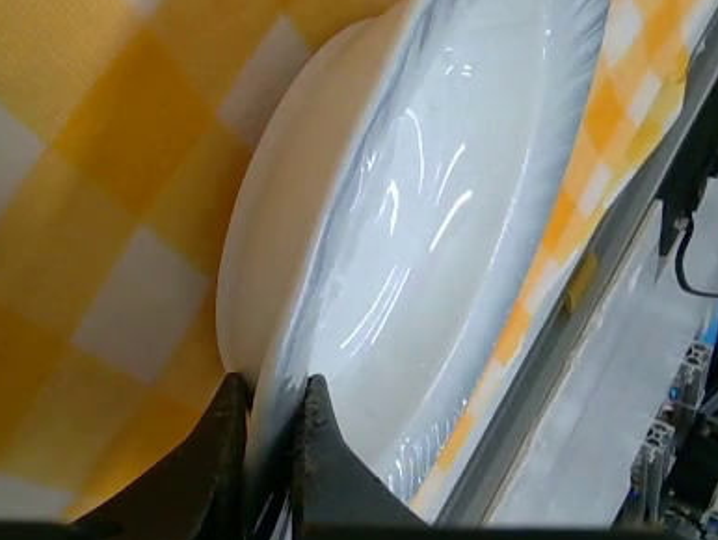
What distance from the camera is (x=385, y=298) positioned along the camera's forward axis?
0.214 meters

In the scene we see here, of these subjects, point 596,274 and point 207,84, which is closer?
point 207,84

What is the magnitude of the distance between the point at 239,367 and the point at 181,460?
0.049 meters

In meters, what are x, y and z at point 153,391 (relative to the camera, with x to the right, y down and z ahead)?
(-0.045, 0.026, 0.154)

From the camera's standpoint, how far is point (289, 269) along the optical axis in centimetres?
13.1

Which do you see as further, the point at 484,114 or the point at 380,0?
the point at 484,114

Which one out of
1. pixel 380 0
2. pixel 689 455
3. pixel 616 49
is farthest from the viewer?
pixel 689 455

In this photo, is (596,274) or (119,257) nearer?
(119,257)

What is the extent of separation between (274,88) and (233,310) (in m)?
0.048

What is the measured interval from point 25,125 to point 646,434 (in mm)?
910

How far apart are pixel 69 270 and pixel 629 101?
0.295 meters

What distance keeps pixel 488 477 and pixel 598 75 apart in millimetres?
225

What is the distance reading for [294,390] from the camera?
4.89 inches

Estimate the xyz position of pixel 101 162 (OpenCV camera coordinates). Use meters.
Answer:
(-0.045, -0.018, 0.124)

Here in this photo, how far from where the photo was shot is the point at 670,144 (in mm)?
488

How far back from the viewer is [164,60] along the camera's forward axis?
12.9 centimetres

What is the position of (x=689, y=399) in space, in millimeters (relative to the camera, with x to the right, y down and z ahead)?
(454, 179, 1031)

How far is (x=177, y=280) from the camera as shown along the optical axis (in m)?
0.150

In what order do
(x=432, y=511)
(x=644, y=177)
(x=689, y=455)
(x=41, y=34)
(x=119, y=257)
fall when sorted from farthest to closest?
(x=689, y=455)
(x=644, y=177)
(x=432, y=511)
(x=119, y=257)
(x=41, y=34)

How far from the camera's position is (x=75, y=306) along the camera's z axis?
12.9 cm

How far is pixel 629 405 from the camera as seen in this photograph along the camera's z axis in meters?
0.707

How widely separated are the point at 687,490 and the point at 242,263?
45.88 inches

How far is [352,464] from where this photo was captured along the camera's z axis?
96mm
